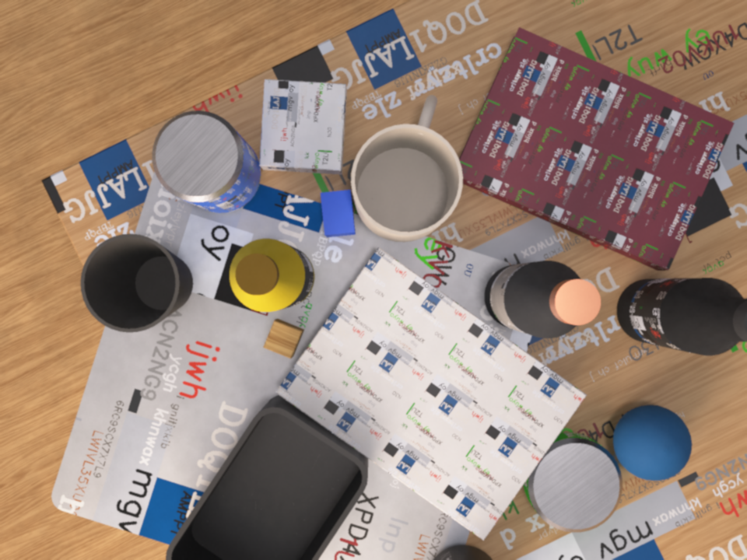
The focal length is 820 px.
> What's the biggest dimension of the box at 431,393?
221 mm
> Does the ball measure wider than 30 mm across? Yes or no?
yes
> How much is the width of the box at 431,393?
154 mm
> Give me the width of the cube at 283,338, please.
28 mm
